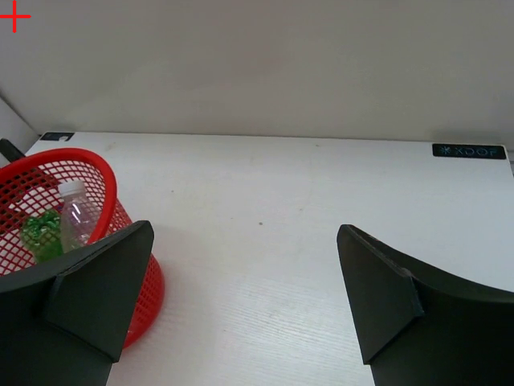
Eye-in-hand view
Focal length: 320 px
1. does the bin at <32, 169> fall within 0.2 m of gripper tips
Nope
